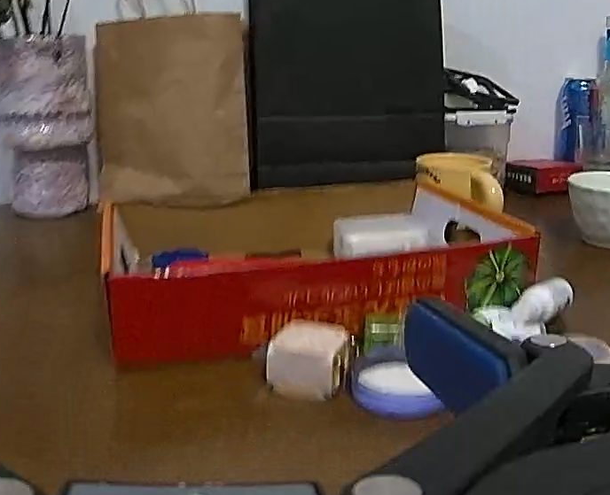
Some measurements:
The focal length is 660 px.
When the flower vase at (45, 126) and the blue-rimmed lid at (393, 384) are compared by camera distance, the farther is the flower vase.
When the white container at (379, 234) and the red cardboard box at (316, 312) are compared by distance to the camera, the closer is the red cardboard box.
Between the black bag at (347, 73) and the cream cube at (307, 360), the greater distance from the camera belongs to the black bag.
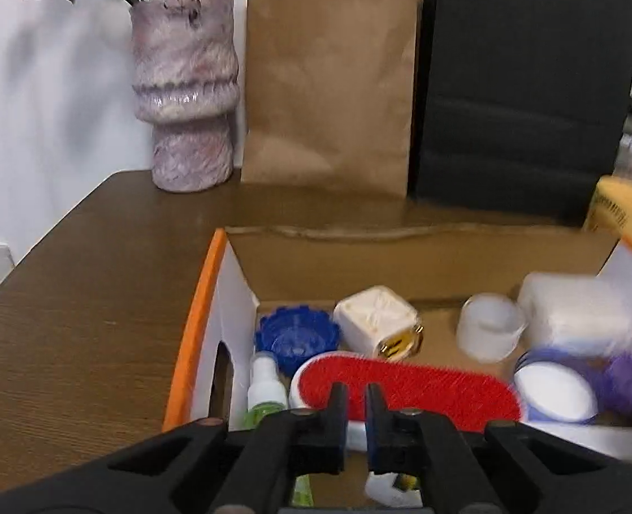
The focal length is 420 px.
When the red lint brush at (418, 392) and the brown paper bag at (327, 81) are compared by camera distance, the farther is the brown paper bag.
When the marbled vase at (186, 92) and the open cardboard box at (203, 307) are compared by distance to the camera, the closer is the open cardboard box.
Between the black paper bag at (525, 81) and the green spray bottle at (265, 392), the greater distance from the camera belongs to the black paper bag.
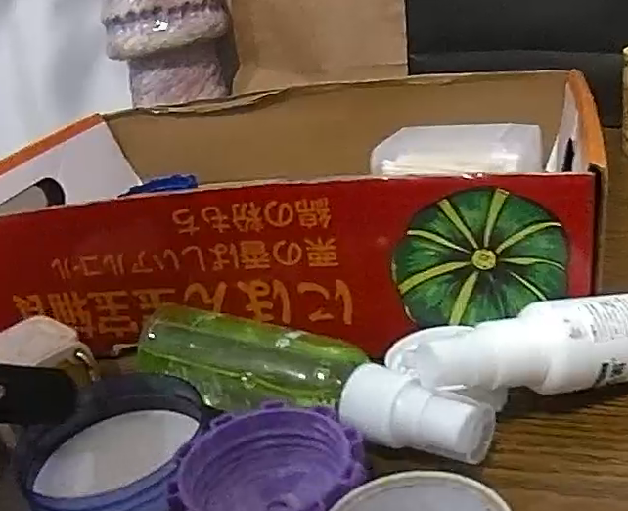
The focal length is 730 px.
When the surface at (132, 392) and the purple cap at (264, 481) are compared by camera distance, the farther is the surface at (132, 392).
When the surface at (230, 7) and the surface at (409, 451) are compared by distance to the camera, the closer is the surface at (409, 451).
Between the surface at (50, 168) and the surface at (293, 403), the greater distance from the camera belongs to the surface at (50, 168).
